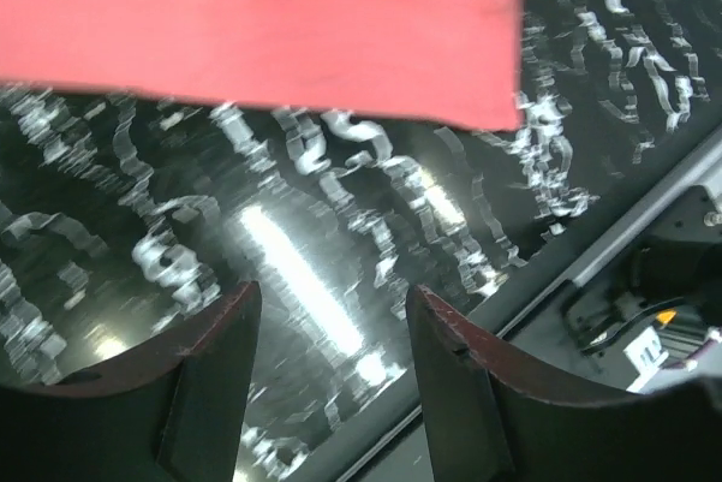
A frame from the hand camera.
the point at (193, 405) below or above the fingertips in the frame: below
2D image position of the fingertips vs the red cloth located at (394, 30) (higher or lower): lower
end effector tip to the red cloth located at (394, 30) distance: 0.285 m
